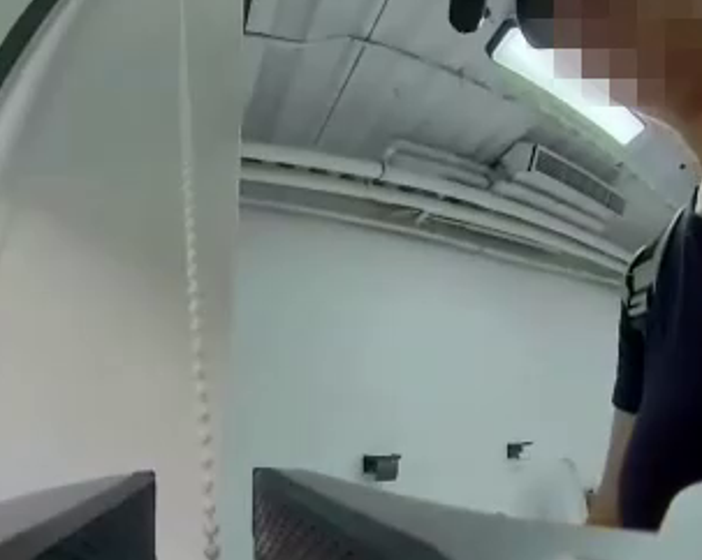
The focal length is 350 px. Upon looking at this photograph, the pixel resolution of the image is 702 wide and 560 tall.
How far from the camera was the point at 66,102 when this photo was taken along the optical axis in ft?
0.693

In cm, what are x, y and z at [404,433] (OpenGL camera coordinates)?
(34.2, -86.4, -200.3)

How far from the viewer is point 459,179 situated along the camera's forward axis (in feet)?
7.700

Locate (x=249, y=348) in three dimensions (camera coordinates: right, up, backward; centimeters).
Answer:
(-50.5, -35.3, -172.8)

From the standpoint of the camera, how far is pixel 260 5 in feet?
3.813

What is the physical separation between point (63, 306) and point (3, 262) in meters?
0.057

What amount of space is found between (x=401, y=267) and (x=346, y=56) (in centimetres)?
132.4

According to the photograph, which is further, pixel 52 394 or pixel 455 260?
pixel 455 260

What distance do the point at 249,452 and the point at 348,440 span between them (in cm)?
55.2

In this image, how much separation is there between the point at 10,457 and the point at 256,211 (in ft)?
6.714

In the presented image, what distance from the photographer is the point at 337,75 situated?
1.750 meters

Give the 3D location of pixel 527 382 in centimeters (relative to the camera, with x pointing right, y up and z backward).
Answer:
(135.1, -73.1, -268.8)

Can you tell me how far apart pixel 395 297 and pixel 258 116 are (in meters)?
1.372

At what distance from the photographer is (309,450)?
5.528 feet

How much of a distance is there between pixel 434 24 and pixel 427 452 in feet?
7.275

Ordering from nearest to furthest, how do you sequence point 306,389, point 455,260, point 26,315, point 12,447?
point 12,447
point 26,315
point 306,389
point 455,260

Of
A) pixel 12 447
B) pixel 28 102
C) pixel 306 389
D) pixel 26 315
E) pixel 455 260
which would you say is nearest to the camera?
pixel 12 447

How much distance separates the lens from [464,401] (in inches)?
91.02

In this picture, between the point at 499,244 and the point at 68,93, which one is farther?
the point at 499,244

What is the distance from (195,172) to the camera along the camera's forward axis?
0.236 meters

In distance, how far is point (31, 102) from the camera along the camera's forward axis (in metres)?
0.196

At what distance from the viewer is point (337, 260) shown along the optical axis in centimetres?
221.4

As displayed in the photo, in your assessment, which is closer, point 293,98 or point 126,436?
point 126,436
